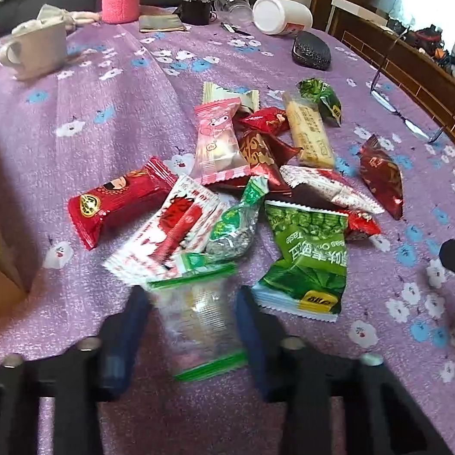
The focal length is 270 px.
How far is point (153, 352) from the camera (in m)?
0.113
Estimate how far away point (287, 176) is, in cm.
16.1
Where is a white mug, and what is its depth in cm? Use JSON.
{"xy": [36, 52], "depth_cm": 22.4}
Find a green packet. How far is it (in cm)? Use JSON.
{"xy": [309, 276], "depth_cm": 11.4}
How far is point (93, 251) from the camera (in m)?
0.139
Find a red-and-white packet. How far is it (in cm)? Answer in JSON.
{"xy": [182, 225], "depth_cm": 14.0}
